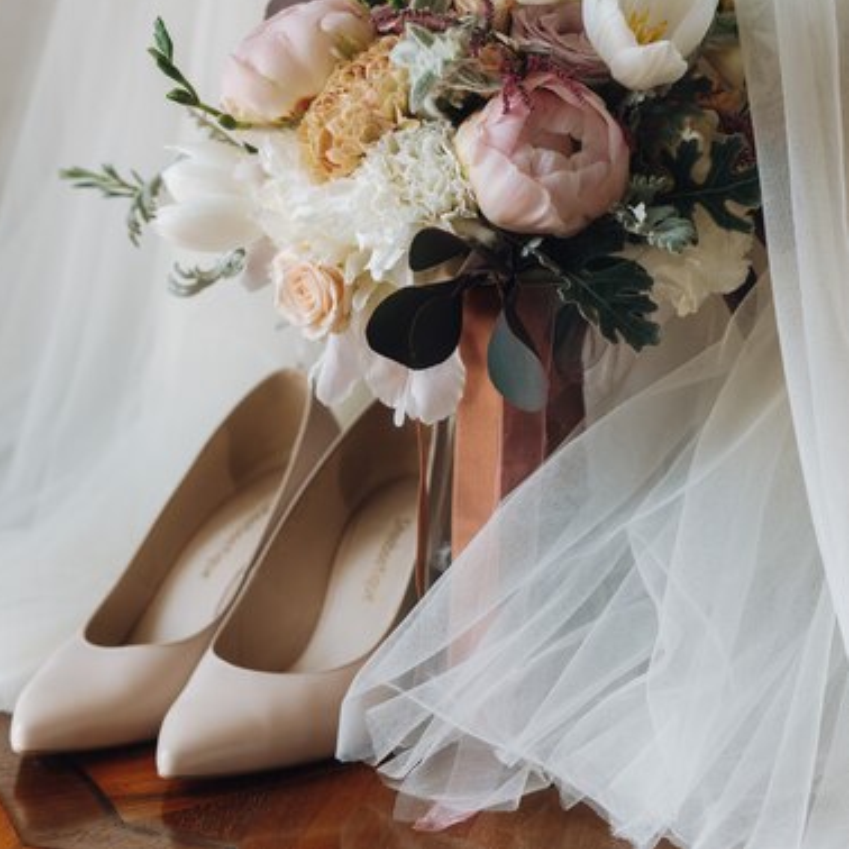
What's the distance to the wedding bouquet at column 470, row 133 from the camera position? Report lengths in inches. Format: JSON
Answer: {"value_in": 38.5}
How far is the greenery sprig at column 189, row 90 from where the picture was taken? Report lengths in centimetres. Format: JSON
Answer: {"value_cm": 106.0}
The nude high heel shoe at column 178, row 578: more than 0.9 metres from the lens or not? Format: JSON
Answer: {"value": true}
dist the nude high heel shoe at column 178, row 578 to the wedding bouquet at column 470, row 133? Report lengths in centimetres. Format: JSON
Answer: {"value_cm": 35.3}
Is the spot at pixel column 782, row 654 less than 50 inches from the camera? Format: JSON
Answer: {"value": true}
